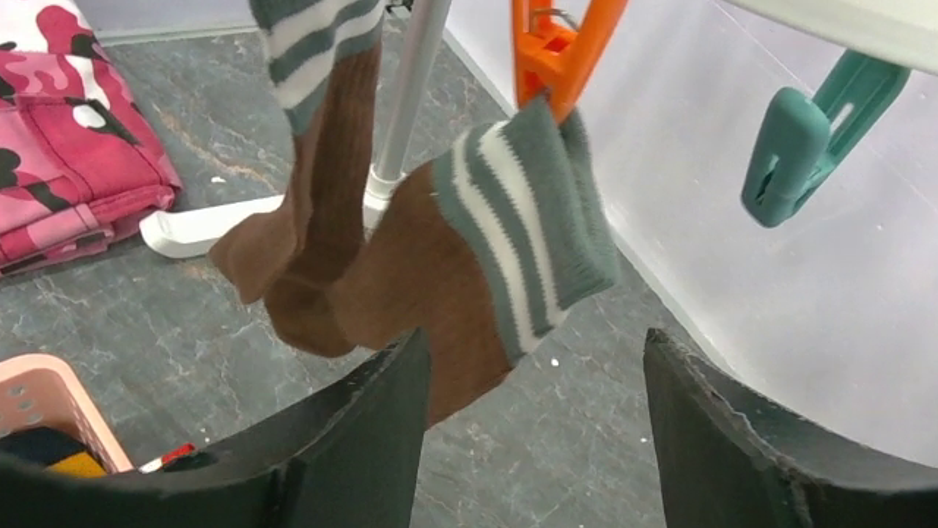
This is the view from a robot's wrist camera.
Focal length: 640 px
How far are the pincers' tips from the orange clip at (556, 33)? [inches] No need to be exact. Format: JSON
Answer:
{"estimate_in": 3}
